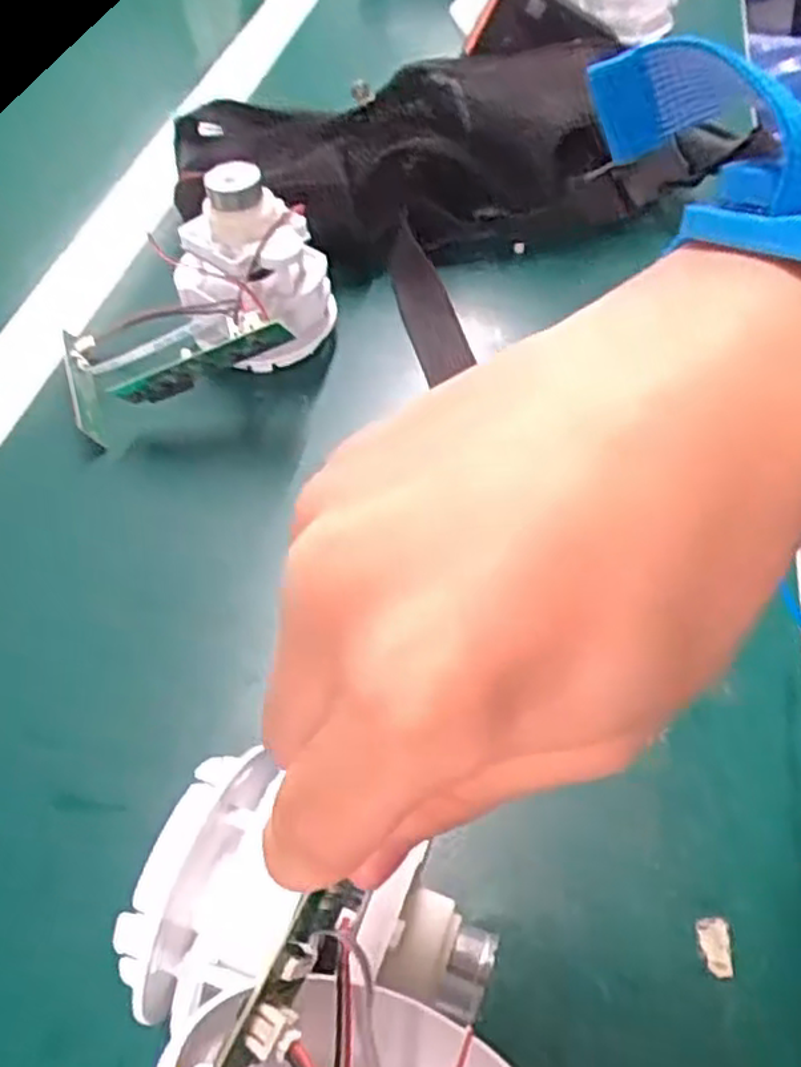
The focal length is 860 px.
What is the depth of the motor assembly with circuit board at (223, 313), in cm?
37.0
